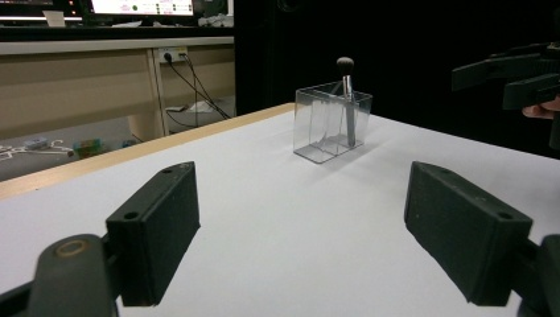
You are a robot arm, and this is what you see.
Estimate the real-world distance between point (x=52, y=164) and point (x=225, y=193). [feet] Round it.
6

How far from the camera would you say point (x=23, y=15) is, in feet? Round it.
5

depth from camera for point (x=173, y=116)
[feet] Round it.
7

How much distance separates the camera from point (x=225, y=193), in feet? Round it.
1

Give me the range from the camera to point (x=52, y=164). [feet] Round it.
6

